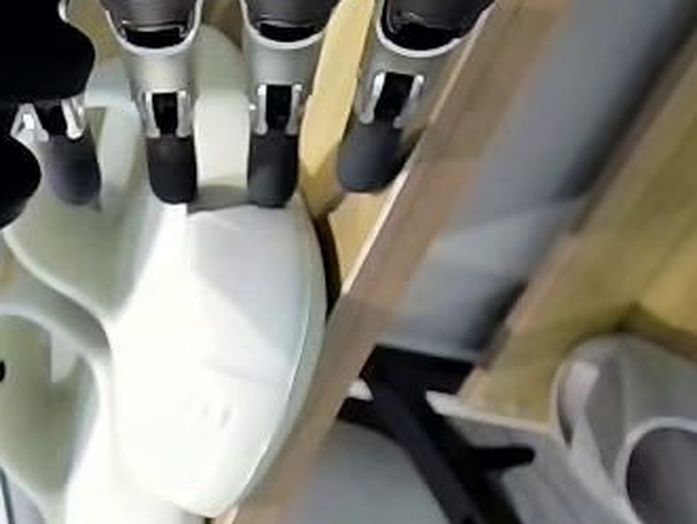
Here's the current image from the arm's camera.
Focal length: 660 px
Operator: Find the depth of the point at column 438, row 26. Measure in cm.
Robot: 11
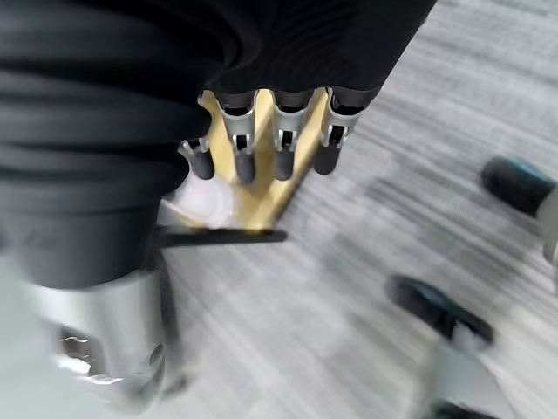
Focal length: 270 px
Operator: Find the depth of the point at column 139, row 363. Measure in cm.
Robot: 14
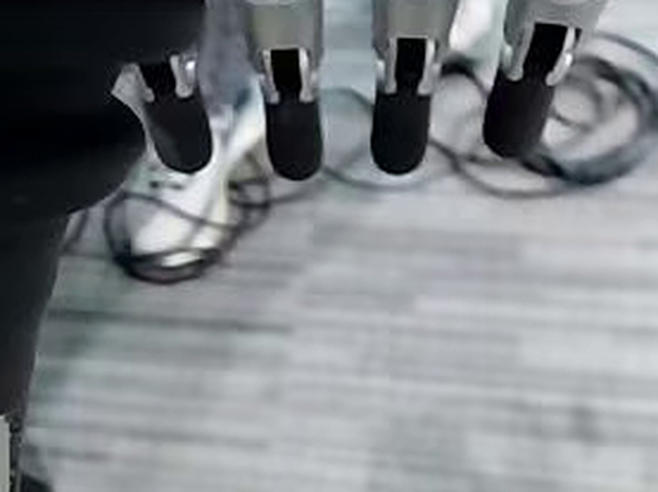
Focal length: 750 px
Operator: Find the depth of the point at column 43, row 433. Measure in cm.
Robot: 73
